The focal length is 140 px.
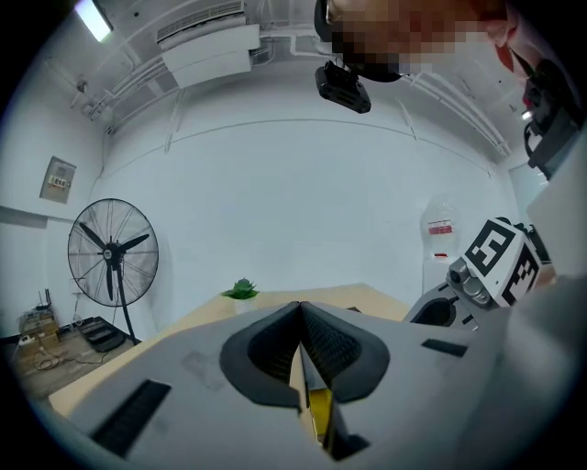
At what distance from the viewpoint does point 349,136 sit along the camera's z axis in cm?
100.0

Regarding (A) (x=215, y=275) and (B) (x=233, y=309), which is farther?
(A) (x=215, y=275)

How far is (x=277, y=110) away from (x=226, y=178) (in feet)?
2.616

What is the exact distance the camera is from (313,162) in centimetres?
95.8

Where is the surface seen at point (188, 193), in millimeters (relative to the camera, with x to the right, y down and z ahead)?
(-838, -322, 897)

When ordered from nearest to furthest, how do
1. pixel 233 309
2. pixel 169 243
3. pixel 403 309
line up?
1. pixel 403 309
2. pixel 233 309
3. pixel 169 243

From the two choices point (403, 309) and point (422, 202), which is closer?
point (403, 309)

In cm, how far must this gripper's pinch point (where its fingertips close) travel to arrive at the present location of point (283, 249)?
78.9

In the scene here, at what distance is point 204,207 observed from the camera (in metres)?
0.893

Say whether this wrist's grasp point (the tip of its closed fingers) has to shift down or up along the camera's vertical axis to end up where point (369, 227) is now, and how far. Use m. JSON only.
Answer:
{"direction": "up", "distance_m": 0.106}

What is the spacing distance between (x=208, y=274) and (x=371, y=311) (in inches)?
38.98

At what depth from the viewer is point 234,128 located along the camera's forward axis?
96.7 centimetres

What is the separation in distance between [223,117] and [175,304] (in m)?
1.682

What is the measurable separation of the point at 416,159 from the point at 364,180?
2.508 feet

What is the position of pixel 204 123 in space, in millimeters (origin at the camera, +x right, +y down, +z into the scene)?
(-882, -1067, 968)

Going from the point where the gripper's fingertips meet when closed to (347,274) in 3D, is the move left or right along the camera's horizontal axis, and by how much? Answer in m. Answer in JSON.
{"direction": "right", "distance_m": 0.341}

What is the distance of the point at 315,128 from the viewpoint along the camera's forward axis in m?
0.993

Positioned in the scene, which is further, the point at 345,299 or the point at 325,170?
the point at 325,170

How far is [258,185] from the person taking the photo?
923 mm

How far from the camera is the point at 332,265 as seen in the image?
897 millimetres

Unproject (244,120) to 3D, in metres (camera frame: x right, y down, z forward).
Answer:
(-0.457, -1.008, 0.980)

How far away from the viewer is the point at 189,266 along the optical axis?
0.850m

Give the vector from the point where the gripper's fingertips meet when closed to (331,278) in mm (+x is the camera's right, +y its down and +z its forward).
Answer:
(230, 243, 781)

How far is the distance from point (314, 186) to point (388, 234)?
65.8 cm

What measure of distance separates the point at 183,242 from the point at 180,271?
21.7cm

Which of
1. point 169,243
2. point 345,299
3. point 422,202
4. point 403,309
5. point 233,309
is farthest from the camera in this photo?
point 422,202

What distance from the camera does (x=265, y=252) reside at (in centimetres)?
88.6
